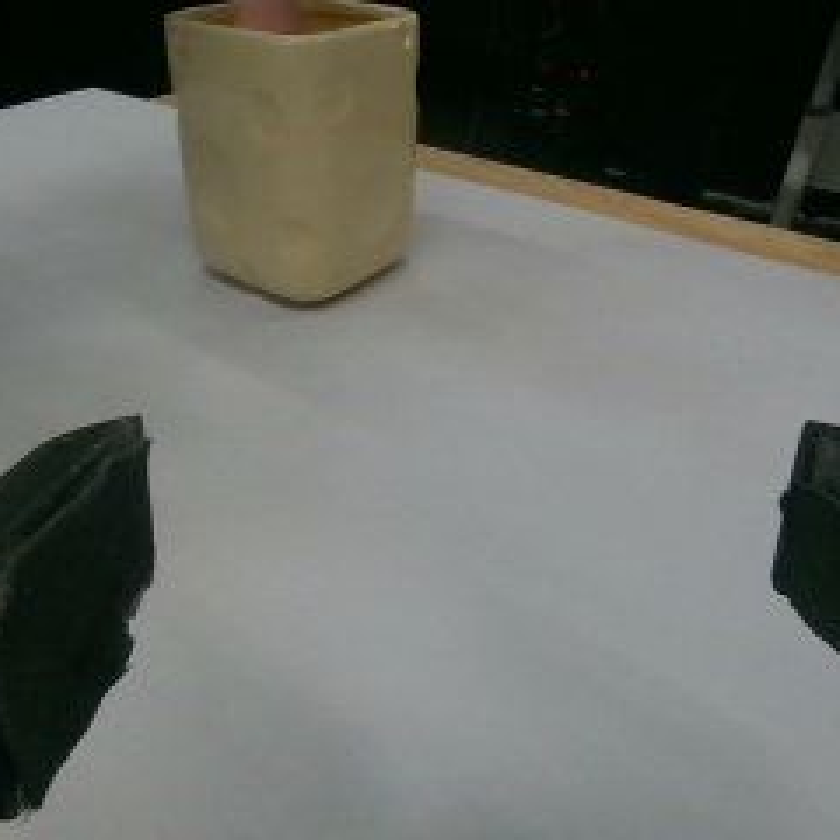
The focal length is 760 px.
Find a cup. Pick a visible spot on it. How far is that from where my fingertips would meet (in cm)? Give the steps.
Where the fingertips would meet: pixel (447, 463), depth ≈ 11.2 cm
Cup: pixel (295, 148), depth ≈ 28.8 cm
Ahead = object depth - fingertip depth = 28.8 - 11.2 = 17.6 cm
Right of the fingertips ≈ -4.4 cm
Down from the fingertips ≈ -10.9 cm
Total distance = √(ahead² + right² + down²) = √(17.6² + (-4.4)² + (-10.9)²) = 21.2 cm
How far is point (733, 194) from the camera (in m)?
1.64
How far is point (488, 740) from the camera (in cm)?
17.4
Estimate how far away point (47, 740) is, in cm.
7.1
